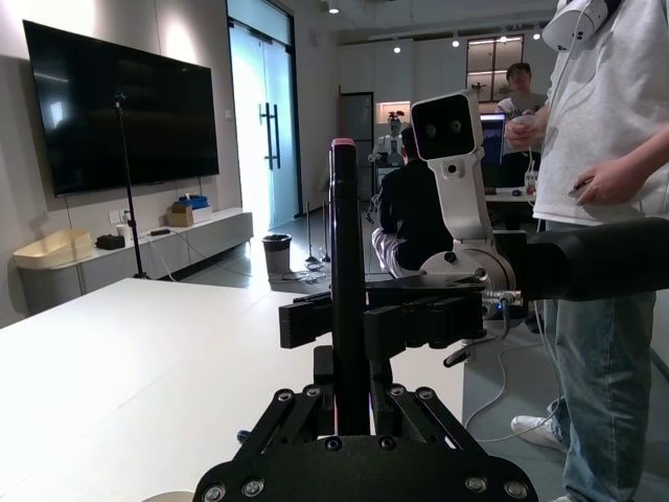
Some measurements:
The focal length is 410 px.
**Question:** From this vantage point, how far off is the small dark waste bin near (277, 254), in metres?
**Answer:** 3.594 m

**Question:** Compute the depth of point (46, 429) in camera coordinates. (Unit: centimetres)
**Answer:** 57.3 cm

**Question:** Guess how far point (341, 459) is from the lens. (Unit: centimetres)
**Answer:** 11.4 cm

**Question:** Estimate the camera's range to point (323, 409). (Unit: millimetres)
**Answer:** 154 mm

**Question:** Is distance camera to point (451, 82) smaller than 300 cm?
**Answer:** no

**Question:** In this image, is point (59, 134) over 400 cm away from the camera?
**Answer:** no

